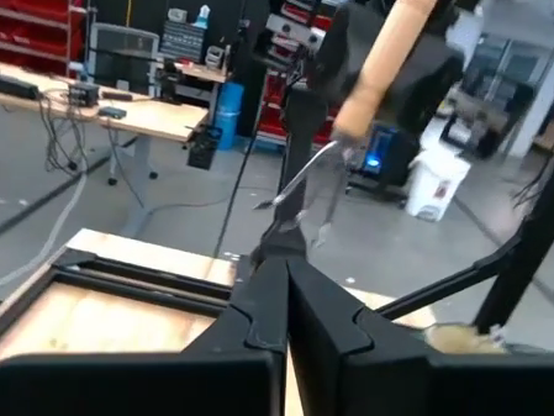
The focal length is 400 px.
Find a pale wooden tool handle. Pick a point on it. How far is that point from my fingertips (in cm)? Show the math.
Where the fingertips would meet: pixel (287, 278), depth ≈ 11.0 cm
Pale wooden tool handle: pixel (392, 43), depth ≈ 19.4 cm
Forward = object depth - fingertip depth = 19.4 - 11.0 = 8.4 cm
Right of the fingertips ≈ 6.0 cm
Down from the fingertips ≈ -10.0 cm
Total distance = sqrt(forward^2 + right^2 + down^2) = sqrt(8.4^2 + 6.0^2 + (-10.0)^2) = 14.4 cm
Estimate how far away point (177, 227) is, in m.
2.712
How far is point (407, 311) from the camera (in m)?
0.658
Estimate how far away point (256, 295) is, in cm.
8.0
